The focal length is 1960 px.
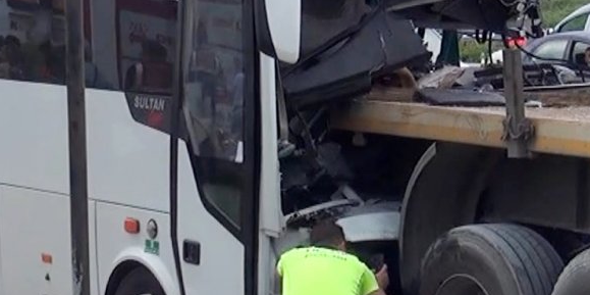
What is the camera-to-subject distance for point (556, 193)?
9293 millimetres

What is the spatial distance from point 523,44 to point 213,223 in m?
2.43

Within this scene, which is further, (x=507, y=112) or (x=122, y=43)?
(x=122, y=43)

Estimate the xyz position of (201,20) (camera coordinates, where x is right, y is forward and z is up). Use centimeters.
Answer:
(-47, 989, 64)

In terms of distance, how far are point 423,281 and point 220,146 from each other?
121 centimetres

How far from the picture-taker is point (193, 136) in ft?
32.8

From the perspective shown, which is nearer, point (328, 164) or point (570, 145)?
point (570, 145)

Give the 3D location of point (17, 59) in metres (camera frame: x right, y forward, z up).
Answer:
(-1.62, 11.48, 0.51)

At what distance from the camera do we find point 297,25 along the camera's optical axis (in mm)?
8904

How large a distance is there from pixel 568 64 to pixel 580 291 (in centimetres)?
295

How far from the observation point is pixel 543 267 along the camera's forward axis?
360 inches

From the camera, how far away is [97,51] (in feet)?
35.2

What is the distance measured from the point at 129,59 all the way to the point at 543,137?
274 centimetres

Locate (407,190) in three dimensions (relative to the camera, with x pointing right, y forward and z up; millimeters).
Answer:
(570, 9944, -218)

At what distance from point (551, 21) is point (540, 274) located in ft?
112

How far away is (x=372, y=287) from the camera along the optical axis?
30.3ft

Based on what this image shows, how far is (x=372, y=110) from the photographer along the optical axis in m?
9.94

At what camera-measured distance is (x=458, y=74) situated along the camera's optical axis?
1086 centimetres

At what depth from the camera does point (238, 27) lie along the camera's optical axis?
9.63 m

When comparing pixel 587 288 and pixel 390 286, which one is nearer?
pixel 587 288

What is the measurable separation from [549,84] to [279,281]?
7.51 ft
